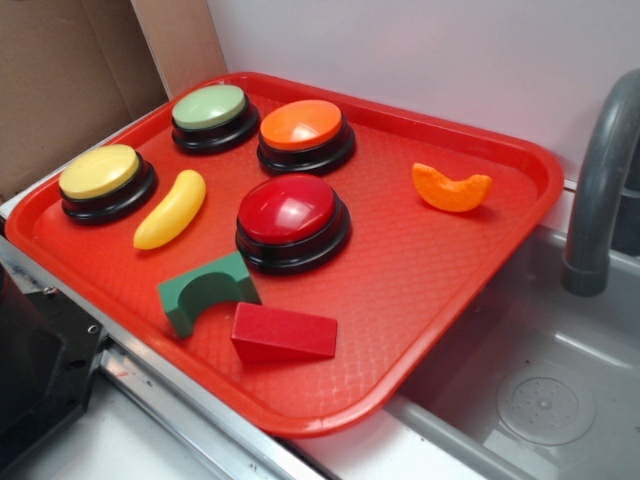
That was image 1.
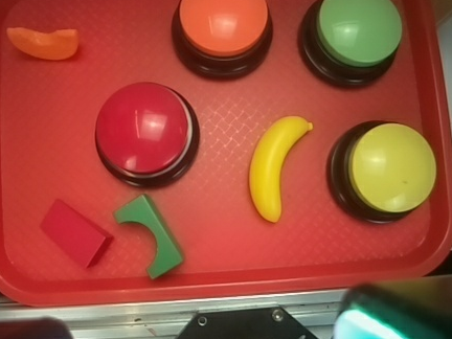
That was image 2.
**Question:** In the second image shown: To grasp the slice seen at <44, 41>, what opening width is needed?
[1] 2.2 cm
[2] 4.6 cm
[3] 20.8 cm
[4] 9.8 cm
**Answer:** [1]

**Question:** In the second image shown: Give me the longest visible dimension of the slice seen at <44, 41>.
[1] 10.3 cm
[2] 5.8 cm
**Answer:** [2]

